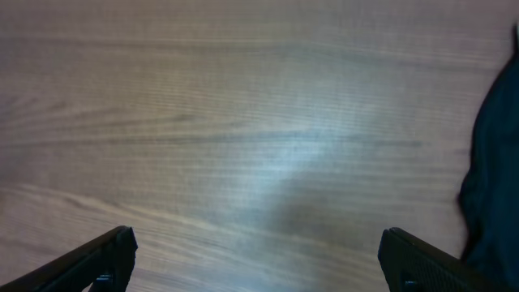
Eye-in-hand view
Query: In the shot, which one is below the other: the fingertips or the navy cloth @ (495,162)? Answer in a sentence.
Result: In the shot, the fingertips are below the navy cloth @ (495,162).
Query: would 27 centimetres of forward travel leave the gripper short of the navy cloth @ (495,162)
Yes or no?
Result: No
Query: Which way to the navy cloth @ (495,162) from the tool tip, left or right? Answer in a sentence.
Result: Compared with the jaws, the navy cloth @ (495,162) is off to the right.
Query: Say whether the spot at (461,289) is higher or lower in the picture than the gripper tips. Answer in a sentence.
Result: The spot at (461,289) is lower in the picture.
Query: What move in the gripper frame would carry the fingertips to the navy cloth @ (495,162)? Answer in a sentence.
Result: Move the gripper 23.1 centimetres to the right, 5.0 centimetres down and 15.3 centimetres forward.
